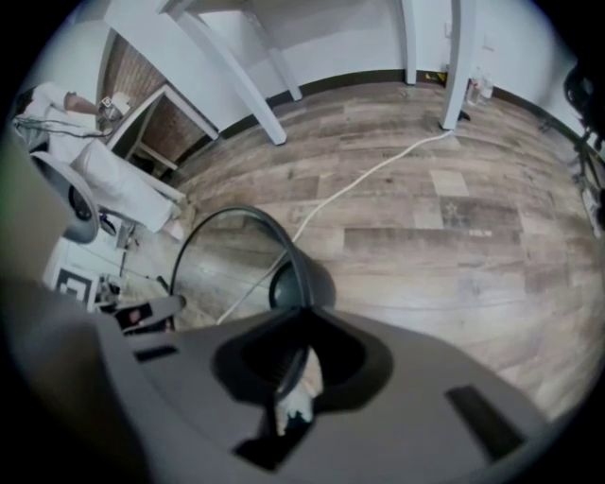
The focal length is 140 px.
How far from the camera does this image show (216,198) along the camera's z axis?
701mm

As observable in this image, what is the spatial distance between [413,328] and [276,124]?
87.2 centimetres

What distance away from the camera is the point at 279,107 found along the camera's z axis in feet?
2.669

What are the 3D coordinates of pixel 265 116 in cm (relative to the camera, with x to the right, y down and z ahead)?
(-16.9, -51.4, 48.2)

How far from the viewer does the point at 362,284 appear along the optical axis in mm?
328

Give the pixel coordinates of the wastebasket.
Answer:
(289,283)

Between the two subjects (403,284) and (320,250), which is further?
(320,250)

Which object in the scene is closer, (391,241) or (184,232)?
(391,241)

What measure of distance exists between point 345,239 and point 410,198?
222 millimetres

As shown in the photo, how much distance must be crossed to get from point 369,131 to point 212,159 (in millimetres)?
1143

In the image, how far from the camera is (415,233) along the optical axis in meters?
0.310

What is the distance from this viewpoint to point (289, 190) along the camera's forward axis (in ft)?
1.658

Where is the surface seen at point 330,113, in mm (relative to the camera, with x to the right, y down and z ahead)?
(127, -627, 577)

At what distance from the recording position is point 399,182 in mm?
362

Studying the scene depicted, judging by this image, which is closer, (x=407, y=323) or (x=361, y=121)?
(x=407, y=323)

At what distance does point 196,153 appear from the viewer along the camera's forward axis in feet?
4.208

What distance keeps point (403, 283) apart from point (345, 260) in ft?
0.505

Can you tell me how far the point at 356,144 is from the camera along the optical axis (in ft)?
1.507
